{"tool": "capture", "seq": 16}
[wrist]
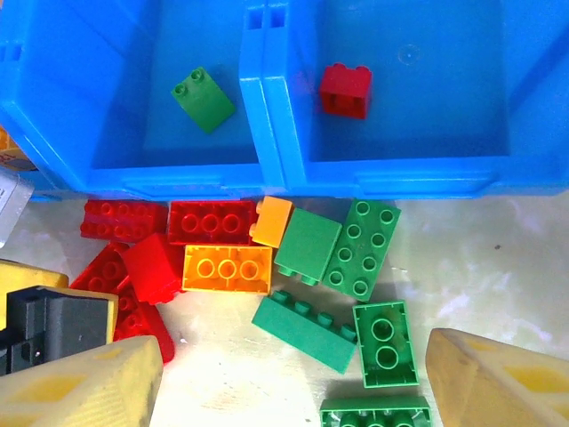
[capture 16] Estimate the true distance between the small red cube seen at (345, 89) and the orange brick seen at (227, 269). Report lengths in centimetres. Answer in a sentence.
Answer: The direct distance between the small red cube seen at (345, 89) and the orange brick seen at (227, 269) works out to 14.6 cm.
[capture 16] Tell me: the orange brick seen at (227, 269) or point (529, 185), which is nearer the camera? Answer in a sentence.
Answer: Of point (529, 185) and the orange brick seen at (227, 269), the one nearer the lens is point (529, 185).
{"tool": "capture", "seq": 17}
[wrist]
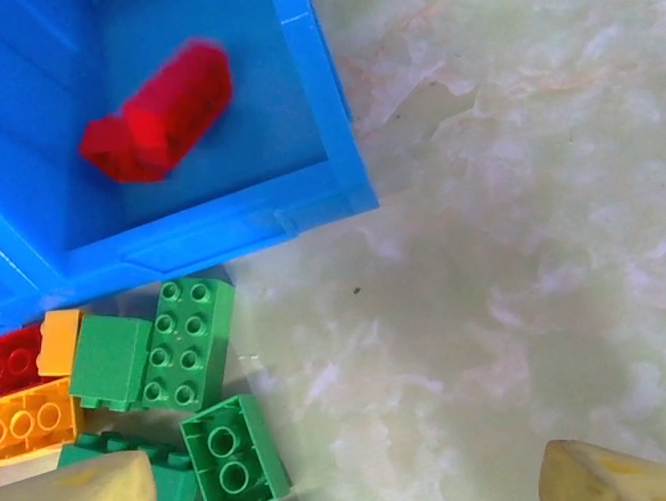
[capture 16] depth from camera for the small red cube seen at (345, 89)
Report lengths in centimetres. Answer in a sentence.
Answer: Relative to the camera, the small red cube seen at (345, 89) sits at a depth of 22.9 cm.
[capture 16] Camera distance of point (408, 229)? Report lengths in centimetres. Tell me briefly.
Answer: The camera is separated from point (408, 229) by 23.7 cm.
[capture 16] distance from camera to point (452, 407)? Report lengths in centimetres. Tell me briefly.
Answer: Looking through the camera, point (452, 407) is about 8.0 cm away.
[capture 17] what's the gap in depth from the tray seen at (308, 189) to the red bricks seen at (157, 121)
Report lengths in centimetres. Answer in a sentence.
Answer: Relative to the camera, the red bricks seen at (157, 121) are deeper than the tray seen at (308, 189) by 3.7 cm.
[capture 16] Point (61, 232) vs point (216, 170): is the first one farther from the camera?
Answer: yes
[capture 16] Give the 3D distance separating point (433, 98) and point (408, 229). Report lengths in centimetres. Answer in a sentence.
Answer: The real-world distance between point (433, 98) and point (408, 229) is approximately 9.7 cm.
